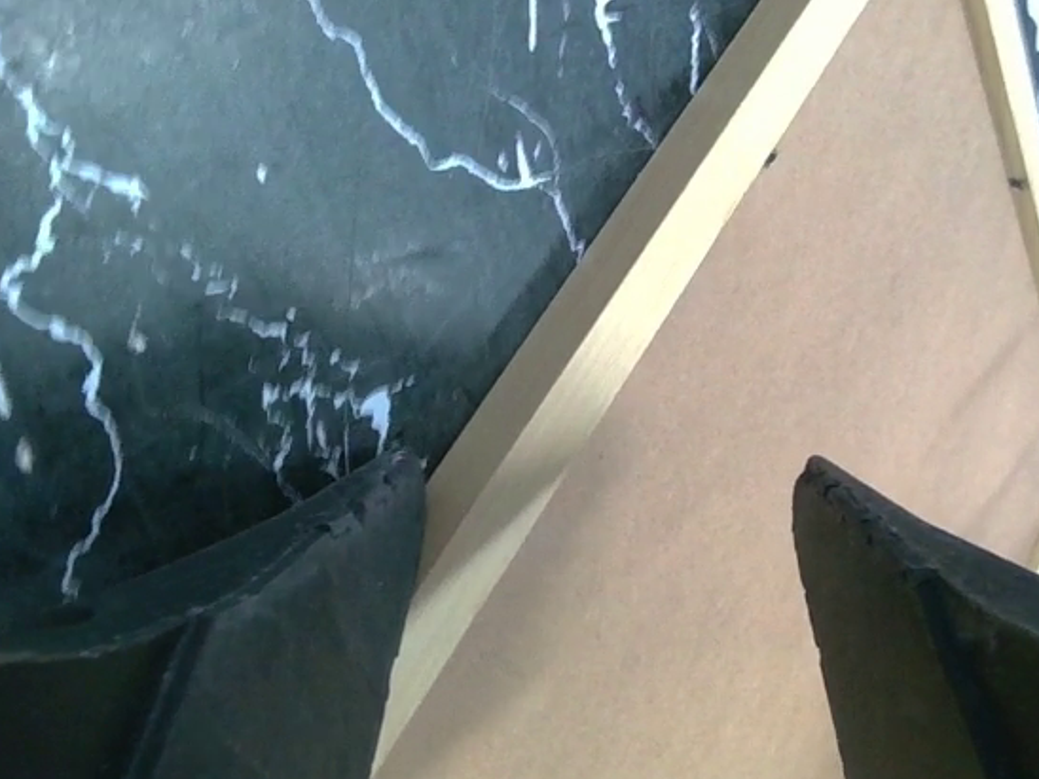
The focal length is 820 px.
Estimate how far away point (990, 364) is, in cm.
31.3
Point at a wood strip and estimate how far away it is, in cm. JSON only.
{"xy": [499, 472], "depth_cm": 14.4}
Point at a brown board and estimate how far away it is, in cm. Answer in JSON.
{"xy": [863, 345], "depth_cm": 24.0}
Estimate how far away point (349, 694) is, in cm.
11.8
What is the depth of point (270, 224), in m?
0.122
